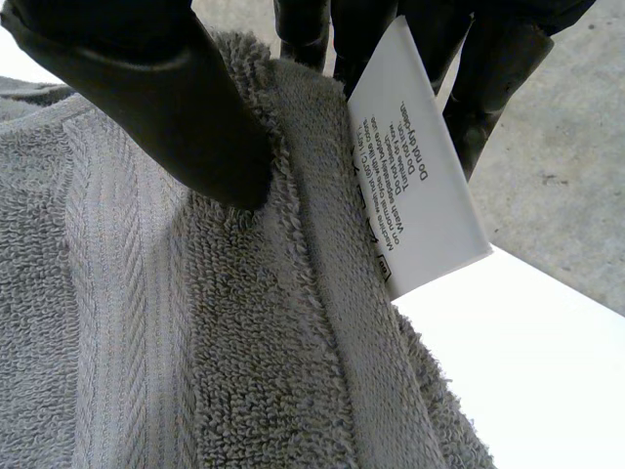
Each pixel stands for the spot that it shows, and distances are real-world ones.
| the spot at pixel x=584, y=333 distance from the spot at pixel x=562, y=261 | 10.2cm |
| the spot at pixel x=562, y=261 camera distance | 48.7cm |
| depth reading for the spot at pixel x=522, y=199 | 48.7cm |
